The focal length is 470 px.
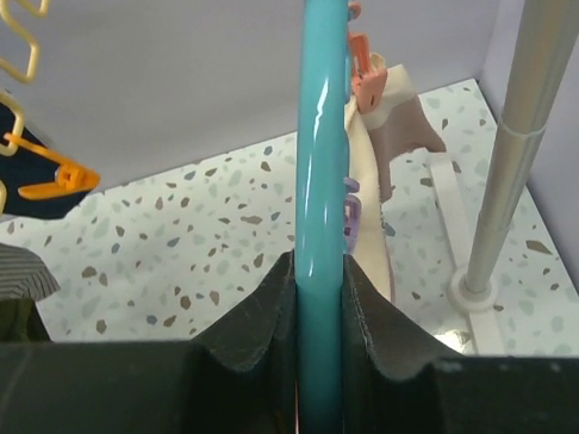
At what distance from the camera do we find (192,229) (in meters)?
0.671

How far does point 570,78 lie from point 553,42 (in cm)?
33.9

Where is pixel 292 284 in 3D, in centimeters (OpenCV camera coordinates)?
(0.1, 1.6, 11.5)

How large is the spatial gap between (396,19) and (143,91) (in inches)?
12.23

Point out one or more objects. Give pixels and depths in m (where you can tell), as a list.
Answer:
- shiny rack pole [516,153]: 0.221 m
- teal hanger [322,153]

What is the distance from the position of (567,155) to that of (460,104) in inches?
7.98

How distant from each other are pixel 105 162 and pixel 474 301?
0.523 metres

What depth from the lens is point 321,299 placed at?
11.1cm

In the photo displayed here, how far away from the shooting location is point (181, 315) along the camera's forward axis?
628 mm

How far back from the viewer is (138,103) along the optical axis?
58.1 centimetres

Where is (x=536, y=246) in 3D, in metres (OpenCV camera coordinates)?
(0.306, 0.036, 0.559)

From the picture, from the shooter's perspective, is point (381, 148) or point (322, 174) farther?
point (381, 148)

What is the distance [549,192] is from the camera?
547 mm

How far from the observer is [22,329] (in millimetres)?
363

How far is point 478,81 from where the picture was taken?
0.661 m

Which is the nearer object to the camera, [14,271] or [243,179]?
[14,271]

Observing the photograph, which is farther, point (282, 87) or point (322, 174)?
point (282, 87)

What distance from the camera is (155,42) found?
1.655ft
